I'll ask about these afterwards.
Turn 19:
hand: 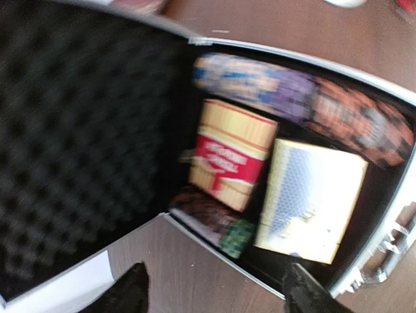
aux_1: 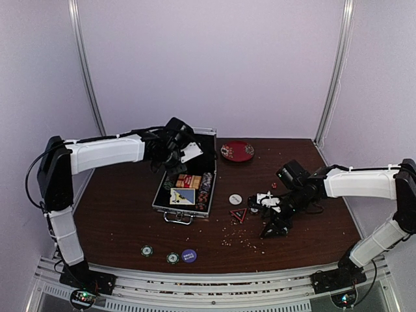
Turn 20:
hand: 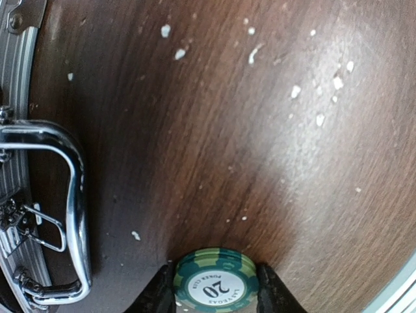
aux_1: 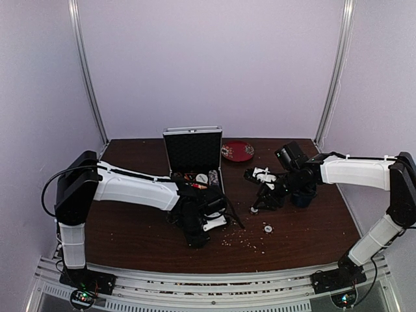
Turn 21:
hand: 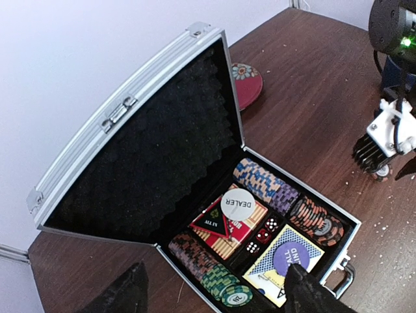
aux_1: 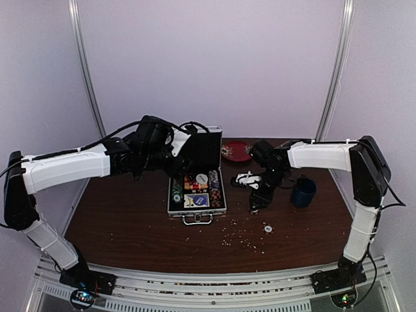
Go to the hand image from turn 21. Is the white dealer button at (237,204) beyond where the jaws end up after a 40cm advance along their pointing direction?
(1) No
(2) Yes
(1)
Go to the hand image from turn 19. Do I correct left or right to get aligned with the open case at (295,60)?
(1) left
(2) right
(2)
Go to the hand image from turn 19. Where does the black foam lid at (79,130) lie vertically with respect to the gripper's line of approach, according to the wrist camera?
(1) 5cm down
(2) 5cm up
(2)
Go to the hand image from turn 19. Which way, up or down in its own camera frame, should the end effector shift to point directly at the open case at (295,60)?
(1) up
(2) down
(1)
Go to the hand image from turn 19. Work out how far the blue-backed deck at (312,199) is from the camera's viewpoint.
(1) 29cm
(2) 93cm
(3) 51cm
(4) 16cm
(4)
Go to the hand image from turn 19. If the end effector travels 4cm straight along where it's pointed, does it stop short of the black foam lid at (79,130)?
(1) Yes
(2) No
(1)
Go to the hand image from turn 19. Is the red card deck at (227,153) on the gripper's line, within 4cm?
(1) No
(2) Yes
(2)
